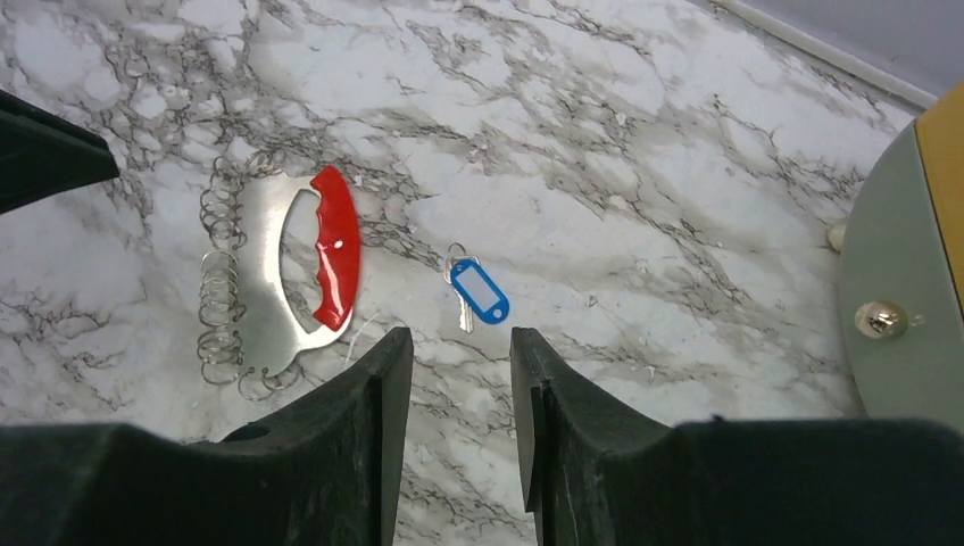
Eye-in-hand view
How far should the end effector advance along its axis to be level with the small blue-headed key seen at (473, 284)? Tell me briefly.
Answer: 4.9 inches.
